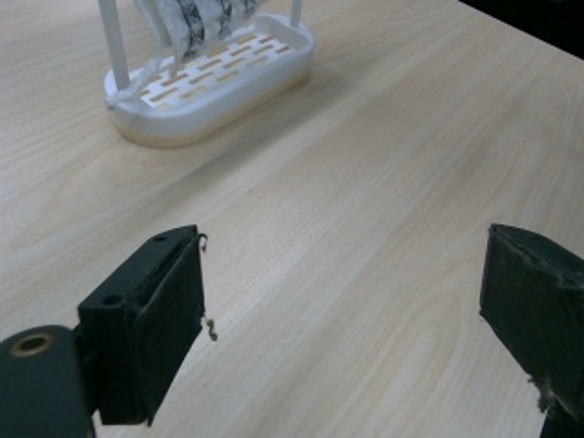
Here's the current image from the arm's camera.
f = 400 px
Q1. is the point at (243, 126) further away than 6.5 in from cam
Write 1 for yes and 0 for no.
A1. 1

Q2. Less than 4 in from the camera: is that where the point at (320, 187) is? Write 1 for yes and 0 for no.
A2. 0

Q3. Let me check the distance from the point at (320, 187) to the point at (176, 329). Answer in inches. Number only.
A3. 7.0

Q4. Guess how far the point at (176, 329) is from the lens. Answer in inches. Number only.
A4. 3.1

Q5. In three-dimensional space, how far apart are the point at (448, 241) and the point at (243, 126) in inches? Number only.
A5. 6.0

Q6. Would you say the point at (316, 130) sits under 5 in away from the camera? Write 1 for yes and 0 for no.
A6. 0

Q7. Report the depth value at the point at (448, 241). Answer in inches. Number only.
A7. 9.2

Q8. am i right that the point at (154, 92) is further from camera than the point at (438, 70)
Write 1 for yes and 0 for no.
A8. 0

